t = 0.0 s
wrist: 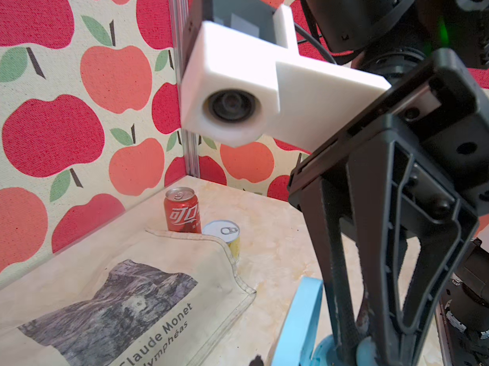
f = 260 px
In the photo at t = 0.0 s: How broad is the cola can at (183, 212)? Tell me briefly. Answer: That'd be about 0.063 m.
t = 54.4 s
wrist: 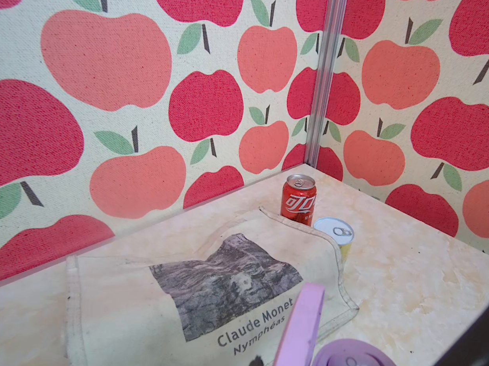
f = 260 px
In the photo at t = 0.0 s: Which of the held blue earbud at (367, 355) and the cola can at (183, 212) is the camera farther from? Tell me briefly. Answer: Farther: the cola can
